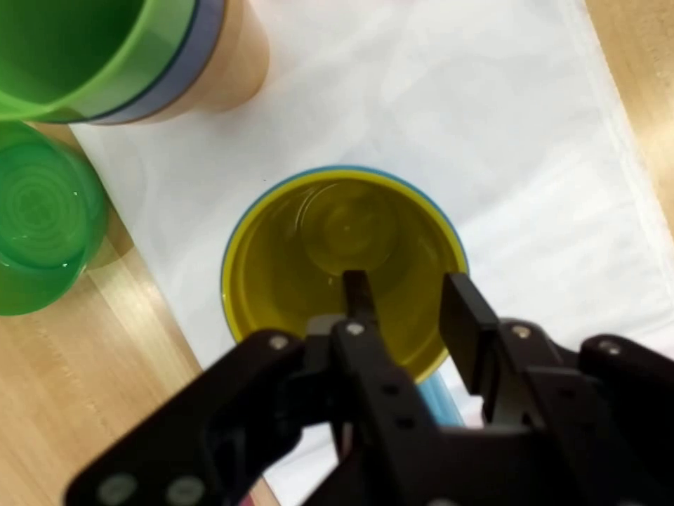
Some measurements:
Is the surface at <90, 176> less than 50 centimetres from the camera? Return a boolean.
true
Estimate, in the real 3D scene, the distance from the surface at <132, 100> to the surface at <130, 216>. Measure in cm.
20.2
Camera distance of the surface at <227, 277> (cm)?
18.2
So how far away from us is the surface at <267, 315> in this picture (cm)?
21.2
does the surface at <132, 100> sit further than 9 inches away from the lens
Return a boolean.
false
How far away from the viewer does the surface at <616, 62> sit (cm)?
30.7
